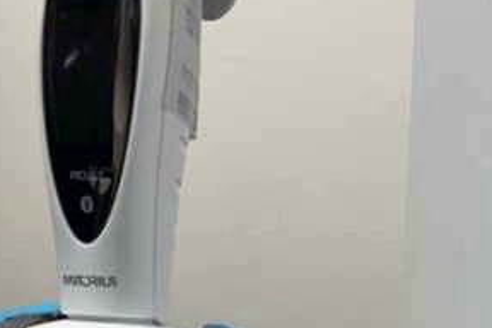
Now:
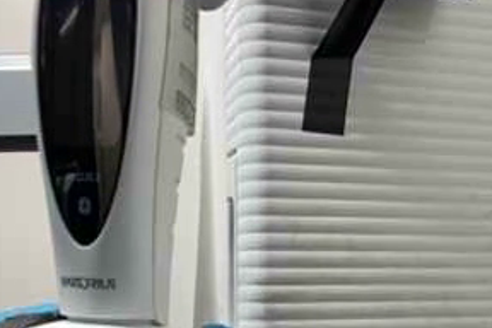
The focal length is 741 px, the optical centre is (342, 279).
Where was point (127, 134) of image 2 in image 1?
moved
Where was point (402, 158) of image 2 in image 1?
out of view
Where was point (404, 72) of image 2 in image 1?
out of view
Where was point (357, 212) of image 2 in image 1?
out of view
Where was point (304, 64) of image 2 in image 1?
out of view
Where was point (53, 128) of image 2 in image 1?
on the gripper
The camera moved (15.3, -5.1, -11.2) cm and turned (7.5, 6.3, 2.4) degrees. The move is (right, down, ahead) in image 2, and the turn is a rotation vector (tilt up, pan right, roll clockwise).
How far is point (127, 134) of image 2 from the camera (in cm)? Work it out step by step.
In image 1: it moved, so can't triangulate
Estimated depth: about 11.4 cm
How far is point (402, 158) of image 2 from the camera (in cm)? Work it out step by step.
In image 1: out of view, so can't triangulate
Estimated depth: about 33.9 cm
